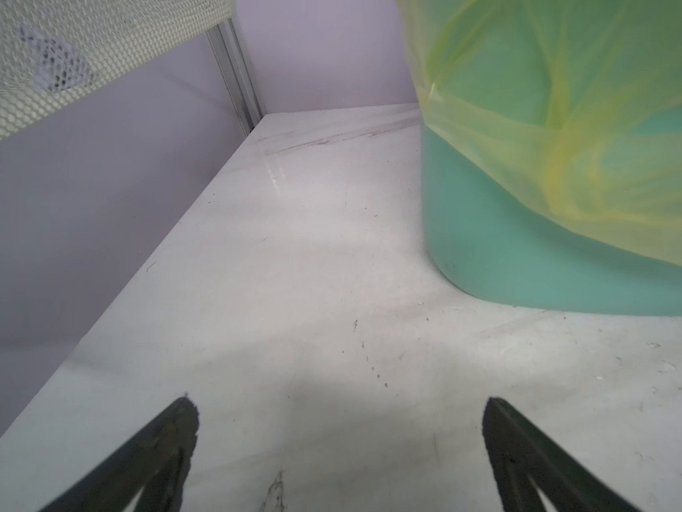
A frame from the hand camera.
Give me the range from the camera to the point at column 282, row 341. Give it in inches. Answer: I'd say 7.4 inches.
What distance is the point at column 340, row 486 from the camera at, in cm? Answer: 13.4 centimetres or so.
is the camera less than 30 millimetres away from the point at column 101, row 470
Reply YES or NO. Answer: NO.
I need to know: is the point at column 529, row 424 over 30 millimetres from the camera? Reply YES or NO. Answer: YES.
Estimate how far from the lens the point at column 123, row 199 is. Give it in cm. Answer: About 28.6 centimetres from the camera.
